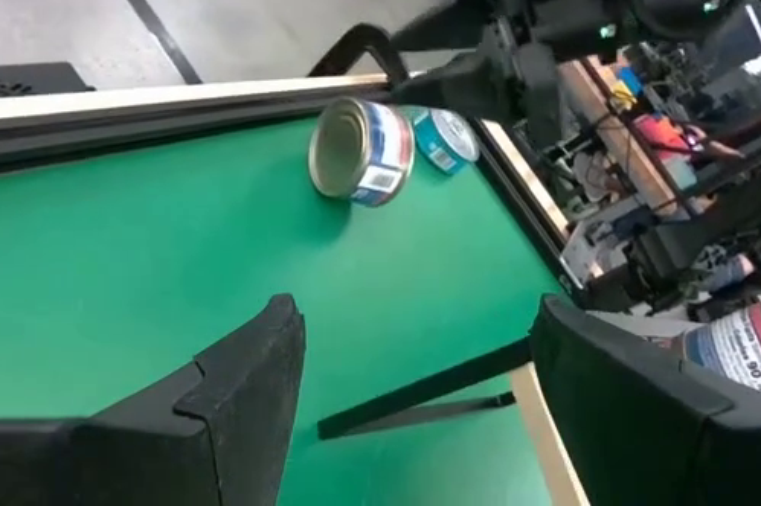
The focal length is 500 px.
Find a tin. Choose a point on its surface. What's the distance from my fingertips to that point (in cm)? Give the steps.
Where the fingertips would meet: at (416, 322), depth ~ 11.0 cm
Tin: at (360, 150), depth ~ 38.0 cm
Forward = object depth - fingertip depth = 38.0 - 11.0 = 27.0 cm
Right of the fingertips ~ -1.8 cm
Down from the fingertips ~ -8.5 cm
Distance = sqrt(forward**2 + right**2 + down**2) = sqrt(27.0**2 + (-1.8)**2 + (-8.5)**2) = 28.4 cm
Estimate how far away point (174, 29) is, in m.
1.658
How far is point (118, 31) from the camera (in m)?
1.484
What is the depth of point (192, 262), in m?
0.299
